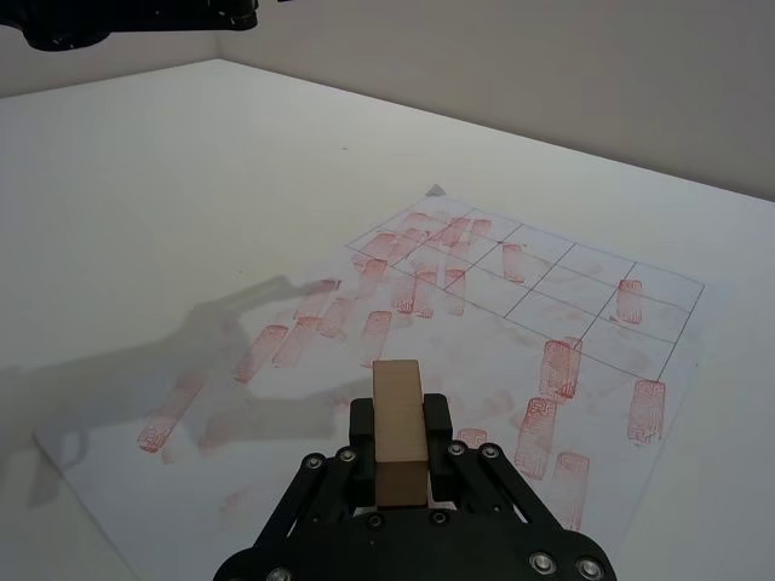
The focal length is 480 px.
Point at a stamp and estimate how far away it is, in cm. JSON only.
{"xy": [400, 426], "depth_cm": 16.0}
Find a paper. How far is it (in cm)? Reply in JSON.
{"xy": [472, 292], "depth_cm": 27.4}
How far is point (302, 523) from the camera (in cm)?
12.0
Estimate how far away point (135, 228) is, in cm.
33.8
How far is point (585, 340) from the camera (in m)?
0.243
